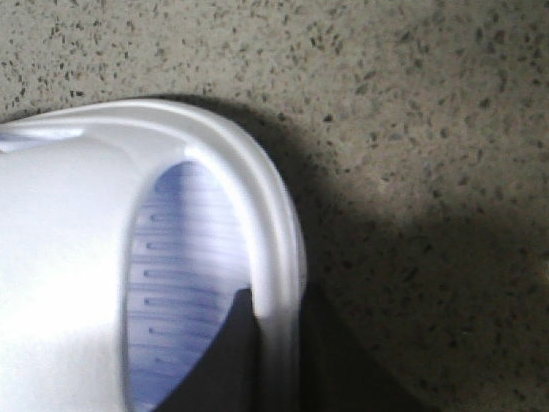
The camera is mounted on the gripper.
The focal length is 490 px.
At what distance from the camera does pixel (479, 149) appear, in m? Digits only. 0.121
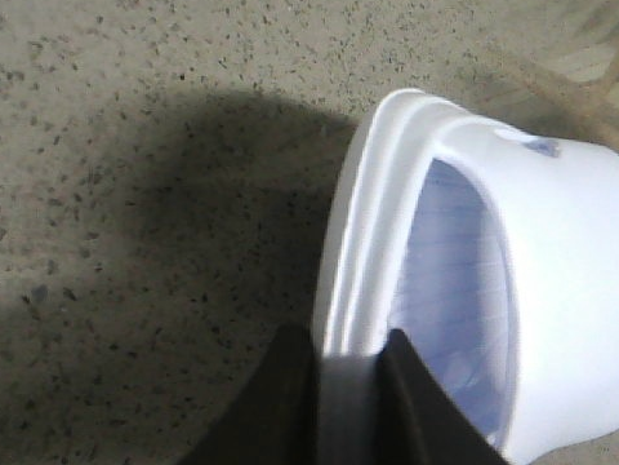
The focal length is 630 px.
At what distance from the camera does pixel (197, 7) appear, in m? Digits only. 0.197
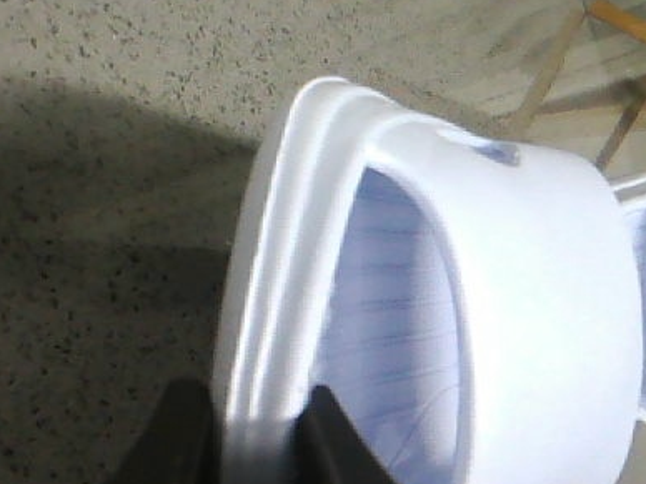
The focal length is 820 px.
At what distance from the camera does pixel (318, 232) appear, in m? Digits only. 0.118
